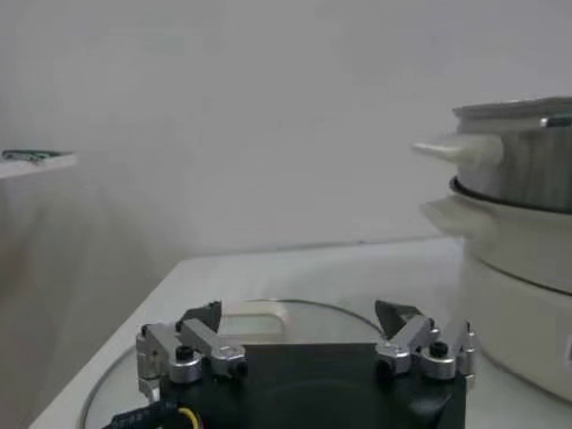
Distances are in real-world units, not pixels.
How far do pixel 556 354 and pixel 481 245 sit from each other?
0.090 metres

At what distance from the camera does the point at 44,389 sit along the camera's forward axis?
80.5 centimetres

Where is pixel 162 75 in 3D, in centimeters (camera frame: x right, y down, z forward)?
(-20.6, -23.1, 63.3)

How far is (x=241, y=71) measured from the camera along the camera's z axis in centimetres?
62.5

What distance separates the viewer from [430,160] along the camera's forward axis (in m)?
0.643

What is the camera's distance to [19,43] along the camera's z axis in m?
0.633

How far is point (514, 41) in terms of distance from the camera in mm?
590

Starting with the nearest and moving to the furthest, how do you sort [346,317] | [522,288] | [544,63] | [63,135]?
[522,288], [346,317], [544,63], [63,135]

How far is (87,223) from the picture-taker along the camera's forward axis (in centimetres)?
70.5

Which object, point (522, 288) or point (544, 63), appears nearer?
point (522, 288)

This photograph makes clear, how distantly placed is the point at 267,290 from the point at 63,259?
449mm

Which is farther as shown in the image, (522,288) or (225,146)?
(225,146)

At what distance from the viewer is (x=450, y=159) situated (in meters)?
0.290

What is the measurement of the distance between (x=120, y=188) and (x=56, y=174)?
122 mm

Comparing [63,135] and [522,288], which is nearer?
[522,288]

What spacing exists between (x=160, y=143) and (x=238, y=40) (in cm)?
21.7

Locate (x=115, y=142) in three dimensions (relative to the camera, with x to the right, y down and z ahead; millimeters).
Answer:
(-299, -125, 666)

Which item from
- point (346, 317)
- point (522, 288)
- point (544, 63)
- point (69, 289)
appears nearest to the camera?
point (522, 288)

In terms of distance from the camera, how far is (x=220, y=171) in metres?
0.668

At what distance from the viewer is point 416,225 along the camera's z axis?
2.202 ft

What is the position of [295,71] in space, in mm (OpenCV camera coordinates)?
(15, -230, 620)

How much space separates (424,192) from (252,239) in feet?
1.022

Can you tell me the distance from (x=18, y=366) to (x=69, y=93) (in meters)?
0.584
